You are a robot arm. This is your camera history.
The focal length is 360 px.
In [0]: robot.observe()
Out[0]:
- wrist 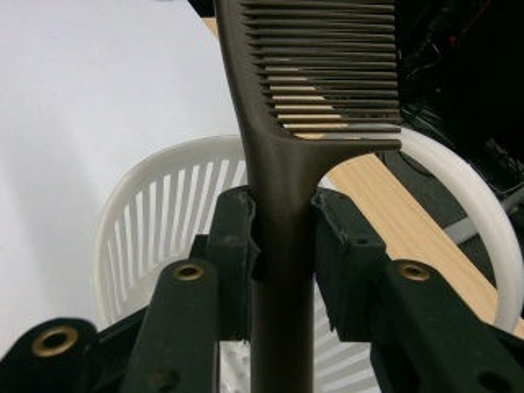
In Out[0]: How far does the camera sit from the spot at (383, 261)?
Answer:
7.3 centimeters
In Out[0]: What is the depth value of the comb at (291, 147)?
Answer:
9.2 centimeters
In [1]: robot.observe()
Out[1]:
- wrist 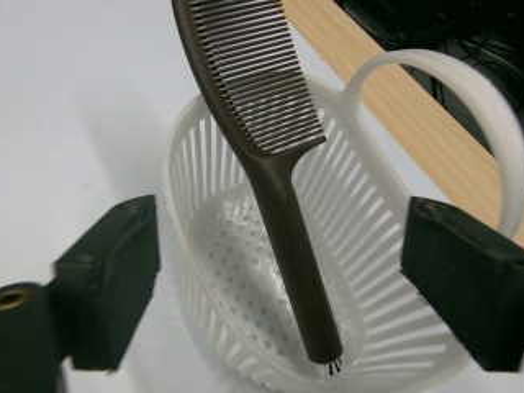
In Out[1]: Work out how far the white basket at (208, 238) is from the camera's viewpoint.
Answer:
21.7 centimeters
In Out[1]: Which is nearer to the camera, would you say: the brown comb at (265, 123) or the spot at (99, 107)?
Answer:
The brown comb at (265, 123)
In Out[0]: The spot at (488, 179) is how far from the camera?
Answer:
149.2 centimeters
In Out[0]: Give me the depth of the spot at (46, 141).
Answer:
23.1 centimeters
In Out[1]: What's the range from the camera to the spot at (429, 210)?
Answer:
8.8 centimeters
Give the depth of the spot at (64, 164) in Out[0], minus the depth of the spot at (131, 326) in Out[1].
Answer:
15.2 centimeters
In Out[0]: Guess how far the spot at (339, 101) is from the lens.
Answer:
9.7 centimeters
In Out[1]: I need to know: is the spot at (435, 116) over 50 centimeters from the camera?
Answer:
No
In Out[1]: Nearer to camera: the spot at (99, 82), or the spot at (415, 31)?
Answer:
The spot at (99, 82)
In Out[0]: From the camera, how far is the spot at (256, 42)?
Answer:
9.5 centimeters
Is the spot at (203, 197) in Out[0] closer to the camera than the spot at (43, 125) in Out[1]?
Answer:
Yes
